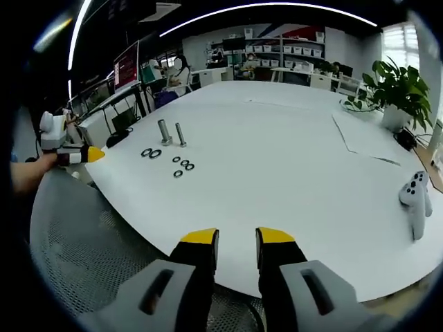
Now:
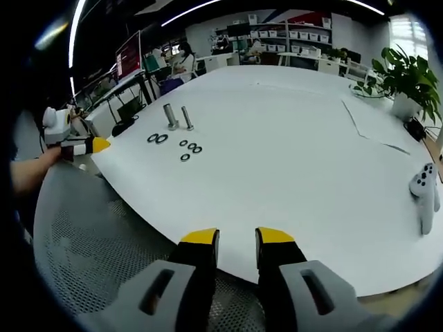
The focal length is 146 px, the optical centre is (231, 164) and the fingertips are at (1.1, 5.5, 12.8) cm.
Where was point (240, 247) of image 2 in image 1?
[238, 253]
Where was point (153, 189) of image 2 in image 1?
[146, 203]
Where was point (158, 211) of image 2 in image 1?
[151, 223]
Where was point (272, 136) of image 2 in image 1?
[262, 153]
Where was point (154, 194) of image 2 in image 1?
[147, 207]
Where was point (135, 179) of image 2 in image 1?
[128, 191]
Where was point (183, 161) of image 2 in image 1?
[176, 177]
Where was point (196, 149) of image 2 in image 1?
[188, 166]
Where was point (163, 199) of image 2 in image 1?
[156, 212]
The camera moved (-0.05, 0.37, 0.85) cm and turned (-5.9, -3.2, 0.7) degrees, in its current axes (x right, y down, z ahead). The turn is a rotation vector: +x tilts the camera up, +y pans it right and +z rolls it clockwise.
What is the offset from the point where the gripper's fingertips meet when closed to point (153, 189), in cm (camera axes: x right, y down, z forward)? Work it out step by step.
Same point in image 1: (146, 203)
Lens distortion: too large to triangulate
Depth by eye ≈ 21.8 cm
Right of the camera ≈ -13.1 cm
Down from the camera ≈ 4.2 cm
Offset = (right, down, depth) − fingertips = (-13.1, 4.2, 21.8) − (1.1, 5.5, 12.8) = (-14.2, -1.3, 9.0) cm
Would closing now pinch that exact spot? no
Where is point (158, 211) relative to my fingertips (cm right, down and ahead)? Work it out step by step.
Same point in image 1: (151, 223)
Lens distortion: too large to triangulate
Depth by eye ≈ 18.8 cm
Right of the camera ≈ -10.7 cm
Down from the camera ≈ 6.9 cm
Offset = (right, down, depth) − fingertips = (-10.7, 6.9, 18.8) − (1.1, 5.5, 12.8) = (-11.8, 1.4, 6.0) cm
Would closing now pinch that exact spot? no
